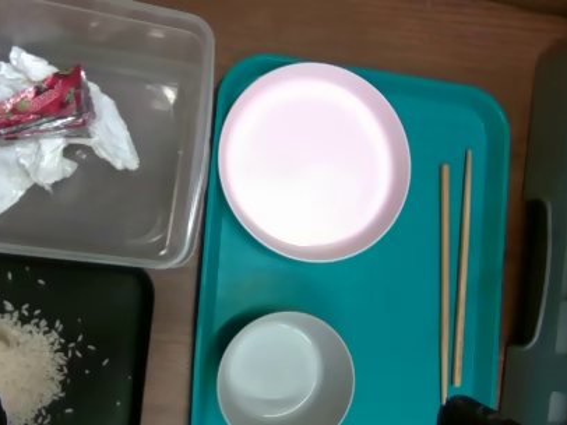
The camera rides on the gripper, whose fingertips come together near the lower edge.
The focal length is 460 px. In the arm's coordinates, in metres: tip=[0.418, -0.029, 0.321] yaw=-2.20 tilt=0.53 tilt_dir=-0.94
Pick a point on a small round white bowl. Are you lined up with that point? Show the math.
Small round white bowl: at (285, 383)
Where the gripper would land: (159, 306)
Gap right in the picture ≈ 0.119 m
Gap up in the picture ≈ -0.074 m
Picture right, in the arm's axes = (cos(yaw), sin(yaw)) = (cos(-2.20), sin(-2.20)) = (-0.589, -0.808)
Picture up, in the arm's axes = (-sin(yaw), cos(yaw)) = (0.808, -0.589)
Move = gap right × picture right + gap up × picture up = 0.119 × (-0.589, -0.808) + (-0.074) × (0.808, -0.589) = (-0.130, -0.053) m
Target = tip + move = (0.418, -0.029) + (-0.130, -0.053) = (0.288, -0.082) m
Distance to move = √((-0.130)² + (-0.053)²) = 0.140 m
Lined up (within 0.02 m)? 0.140 ≥ 0.02, so no
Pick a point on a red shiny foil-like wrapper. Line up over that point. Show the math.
Red shiny foil-like wrapper: at (49, 111)
Where the gripper would land: (159, 306)
Gap right in the picture ≈ -0.092 m
Gap up in the picture ≈ 0.160 m
Picture right, in the arm's axes = (cos(yaw), sin(yaw)) = (cos(-2.20), sin(-2.20)) = (-0.589, -0.808)
Picture up, in the arm's axes = (-sin(yaw), cos(yaw)) = (0.808, -0.589)
Move = gap right × picture right + gap up × picture up = -0.092 × (-0.589, -0.808) + 0.160 × (0.808, -0.589) = (0.183, -0.020) m
Target = tip + move = (0.418, -0.029) + (0.183, -0.020) = (0.601, -0.049) m
Distance to move = √(0.183² + (-0.020)²) = 0.184 m
Lined up already (within 0.02 m)? 0.184 ≥ 0.02, so no
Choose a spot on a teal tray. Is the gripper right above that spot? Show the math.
Teal tray: at (369, 292)
Where the gripper would land: (159, 306)
Gap right in the picture ≈ 0.205 m
Gap up in the picture ≈ 0.012 m
Picture right, in the arm's axes = (cos(yaw), sin(yaw)) = (cos(-2.20), sin(-2.20)) = (-0.589, -0.808)
Picture up, in the arm's axes = (-sin(yaw), cos(yaw)) = (0.808, -0.589)
Move = gap right × picture right + gap up × picture up = 0.205 × (-0.589, -0.808) + 0.012 × (0.808, -0.589) = (-0.111, -0.173) m
Target = tip + move = (0.418, -0.029) + (-0.111, -0.173) = (0.307, -0.202) m
Distance to move = √((-0.111)² + (-0.173)²) = 0.206 m
Lined up (within 0.02 m)? 0.206 ≥ 0.02, so no
